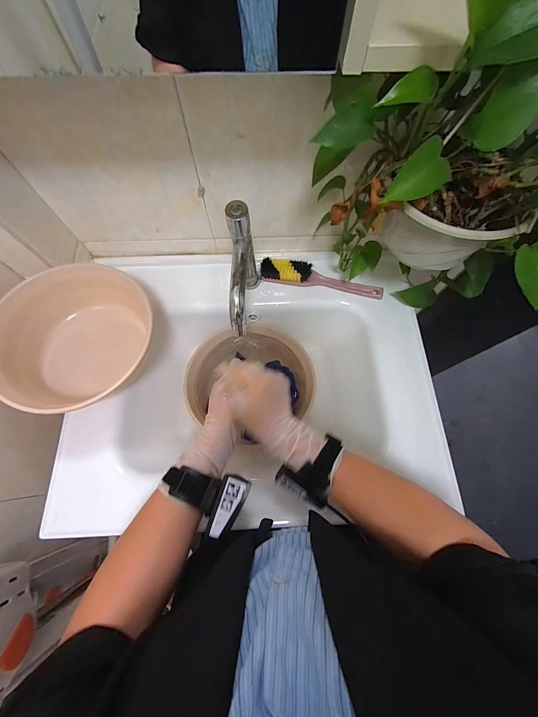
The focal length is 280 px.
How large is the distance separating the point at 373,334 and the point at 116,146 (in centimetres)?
46.8

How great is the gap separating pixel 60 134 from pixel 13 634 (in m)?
0.633

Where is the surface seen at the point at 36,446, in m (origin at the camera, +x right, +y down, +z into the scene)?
(-0.407, 0.154, 0.485)

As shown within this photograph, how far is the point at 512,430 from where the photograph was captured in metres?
1.468

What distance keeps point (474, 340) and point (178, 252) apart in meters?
1.066

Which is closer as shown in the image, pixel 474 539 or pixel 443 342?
pixel 474 539

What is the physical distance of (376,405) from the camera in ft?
1.568

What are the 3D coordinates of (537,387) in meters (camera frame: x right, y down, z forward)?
(1.429, 0.154, 1.477)

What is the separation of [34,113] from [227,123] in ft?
0.698

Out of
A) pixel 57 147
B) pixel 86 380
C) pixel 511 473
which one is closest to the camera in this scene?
pixel 57 147

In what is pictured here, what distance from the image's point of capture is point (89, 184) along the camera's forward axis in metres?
0.401

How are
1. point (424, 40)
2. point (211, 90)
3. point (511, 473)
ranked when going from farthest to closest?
point (511, 473) > point (211, 90) > point (424, 40)

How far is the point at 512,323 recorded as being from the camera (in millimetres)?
895

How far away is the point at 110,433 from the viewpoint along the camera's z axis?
440 mm

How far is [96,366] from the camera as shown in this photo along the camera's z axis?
47.4 cm

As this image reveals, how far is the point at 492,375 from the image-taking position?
1.525m

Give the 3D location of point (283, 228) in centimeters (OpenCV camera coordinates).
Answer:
(2.6, -23.2, 49.4)

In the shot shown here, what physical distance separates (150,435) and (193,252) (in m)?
0.348

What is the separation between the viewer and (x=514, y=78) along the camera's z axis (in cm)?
20.1

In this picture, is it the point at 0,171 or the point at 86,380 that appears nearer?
the point at 0,171

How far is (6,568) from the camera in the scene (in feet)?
1.305

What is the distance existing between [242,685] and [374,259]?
50.5 centimetres
